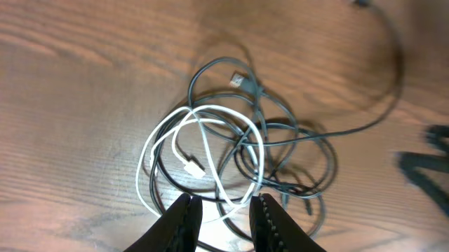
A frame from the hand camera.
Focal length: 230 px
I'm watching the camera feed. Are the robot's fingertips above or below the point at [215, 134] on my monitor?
below

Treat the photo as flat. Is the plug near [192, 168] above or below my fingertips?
above

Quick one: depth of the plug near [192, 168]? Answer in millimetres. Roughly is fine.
~297 millimetres

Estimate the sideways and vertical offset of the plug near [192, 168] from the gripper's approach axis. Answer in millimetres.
left 43 millimetres, down 108 millimetres

